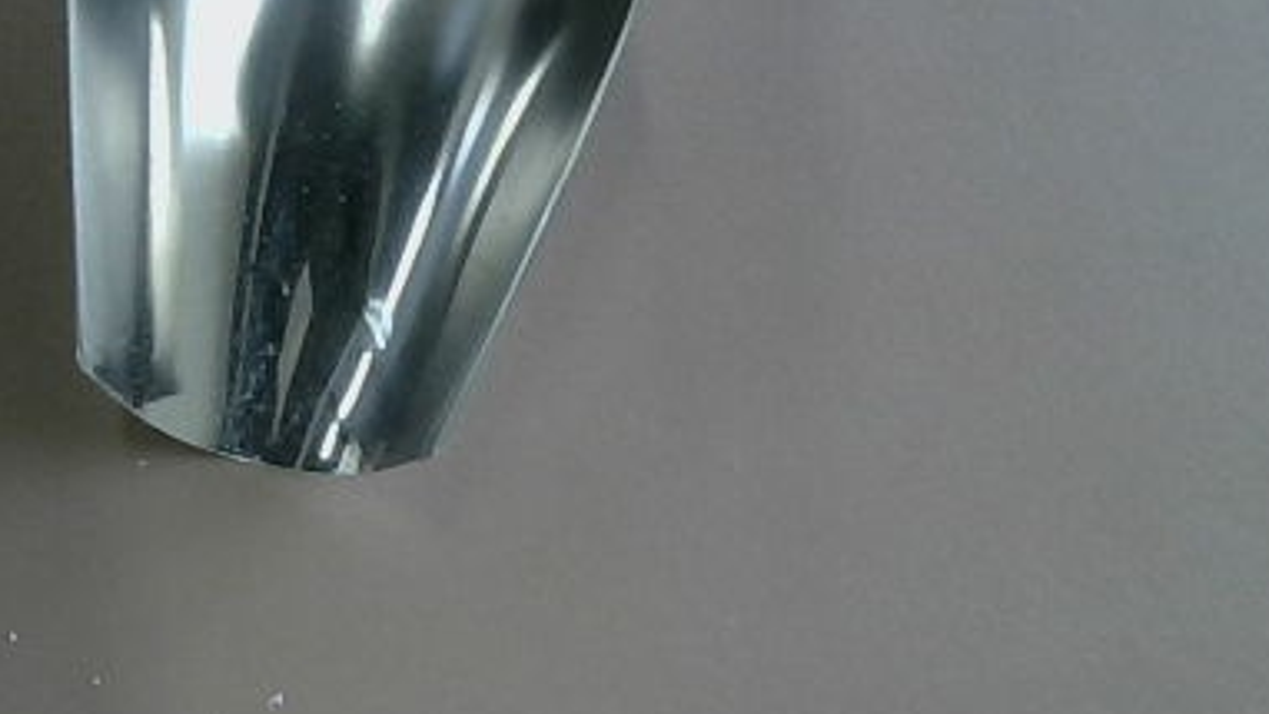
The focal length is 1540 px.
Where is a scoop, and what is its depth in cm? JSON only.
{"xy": [350, 68], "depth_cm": 27.2}
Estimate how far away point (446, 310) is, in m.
0.283
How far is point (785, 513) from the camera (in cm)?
30.3
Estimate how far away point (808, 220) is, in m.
0.297
